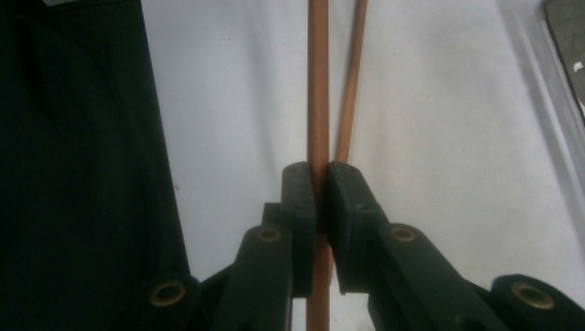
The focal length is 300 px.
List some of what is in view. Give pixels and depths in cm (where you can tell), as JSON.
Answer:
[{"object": "thicker stick", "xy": [318, 83]}, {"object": "thinner stick", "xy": [352, 83], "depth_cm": 17.7}]

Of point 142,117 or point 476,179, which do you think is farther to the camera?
point 142,117

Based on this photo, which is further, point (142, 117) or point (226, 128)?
point (142, 117)

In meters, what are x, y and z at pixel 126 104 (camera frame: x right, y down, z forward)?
(-0.124, -0.046, 0.222)

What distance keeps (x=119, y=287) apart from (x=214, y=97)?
132 mm

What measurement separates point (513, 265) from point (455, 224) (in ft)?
0.130

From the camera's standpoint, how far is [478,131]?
0.577 ft

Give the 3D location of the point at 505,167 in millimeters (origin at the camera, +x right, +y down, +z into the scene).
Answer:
(125, 1, 174)

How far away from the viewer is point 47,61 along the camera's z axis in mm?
217

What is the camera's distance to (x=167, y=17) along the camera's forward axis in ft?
0.592

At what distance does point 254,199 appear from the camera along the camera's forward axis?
0.559 feet

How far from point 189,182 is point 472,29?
19.3cm

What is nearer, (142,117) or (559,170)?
(559,170)

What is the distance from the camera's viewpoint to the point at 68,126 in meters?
0.198

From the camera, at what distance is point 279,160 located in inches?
6.80

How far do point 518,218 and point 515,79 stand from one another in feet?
0.273

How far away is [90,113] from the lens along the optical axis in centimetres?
21.0

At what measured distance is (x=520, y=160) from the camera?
0.174m
